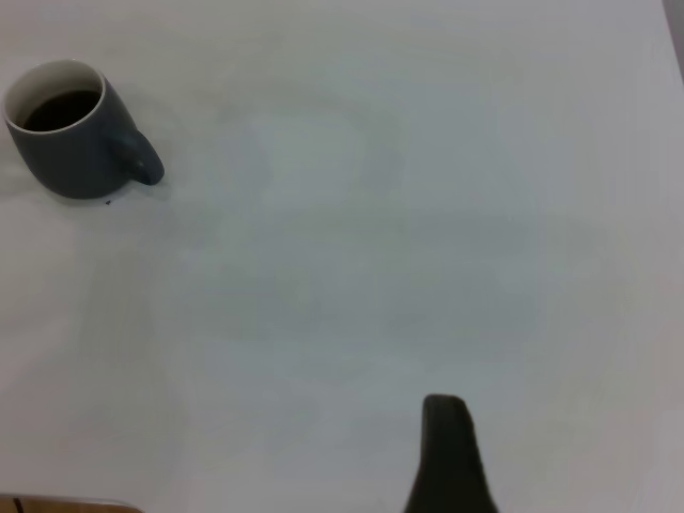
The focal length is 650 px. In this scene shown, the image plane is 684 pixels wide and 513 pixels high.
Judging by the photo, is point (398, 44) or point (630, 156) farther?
point (398, 44)

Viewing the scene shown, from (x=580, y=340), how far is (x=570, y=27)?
1.161 ft

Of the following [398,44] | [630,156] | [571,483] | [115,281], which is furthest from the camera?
[398,44]

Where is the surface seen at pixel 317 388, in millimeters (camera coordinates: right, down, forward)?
(-14, 95, 490)

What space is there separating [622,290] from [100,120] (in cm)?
44.0

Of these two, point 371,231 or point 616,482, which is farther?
point 371,231

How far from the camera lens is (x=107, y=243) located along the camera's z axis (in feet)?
1.83

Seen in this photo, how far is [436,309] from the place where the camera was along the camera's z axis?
1.711ft

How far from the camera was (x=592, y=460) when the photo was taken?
0.46 metres

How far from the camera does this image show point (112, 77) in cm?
65.1

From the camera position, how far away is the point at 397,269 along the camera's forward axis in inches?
21.25

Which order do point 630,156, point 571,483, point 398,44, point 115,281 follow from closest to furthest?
point 571,483
point 115,281
point 630,156
point 398,44

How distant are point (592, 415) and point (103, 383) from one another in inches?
14.33

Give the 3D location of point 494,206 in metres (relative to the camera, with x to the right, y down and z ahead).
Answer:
(0.138, -0.048, 0.570)

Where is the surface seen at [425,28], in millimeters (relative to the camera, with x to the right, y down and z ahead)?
(93, -244, 682)

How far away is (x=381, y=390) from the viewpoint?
1.604 feet

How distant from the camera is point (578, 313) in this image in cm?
51.9

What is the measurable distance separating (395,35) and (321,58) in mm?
83

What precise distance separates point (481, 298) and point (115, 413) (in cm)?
29.5

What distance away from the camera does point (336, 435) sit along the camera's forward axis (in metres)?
0.47

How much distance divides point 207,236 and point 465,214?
0.22 meters

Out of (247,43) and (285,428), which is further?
(247,43)

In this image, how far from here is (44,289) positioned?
0.54m
